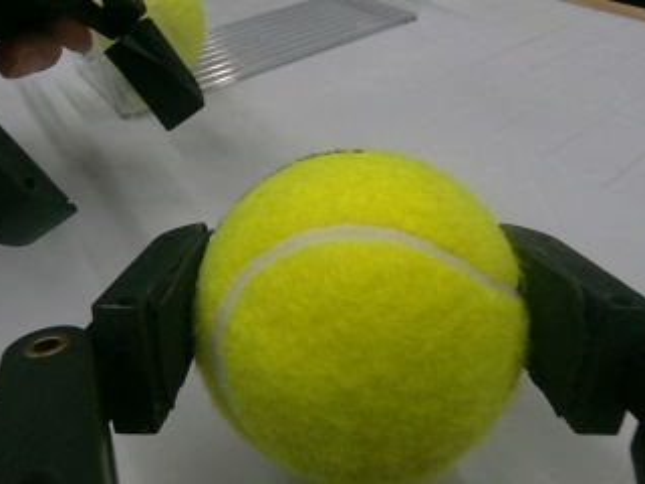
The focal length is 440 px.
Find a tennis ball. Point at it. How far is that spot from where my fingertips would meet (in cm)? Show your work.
Where the fingertips would meet: at (350, 267), depth ≈ 11.2 cm
Tennis ball: at (361, 319), depth ≈ 5.4 cm
Forward = object depth - fingertip depth = 5.4 - 11.2 = -5.8 cm
Right of the fingertips ≈ -0.3 cm
Down from the fingertips ≈ 0.3 cm
Distance = √(forward² + right² + down²) = √((-5.8)² + (-0.3)² + 0.3²) = 5.8 cm
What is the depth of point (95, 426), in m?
0.05
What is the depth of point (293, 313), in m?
0.06
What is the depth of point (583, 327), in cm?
6.4
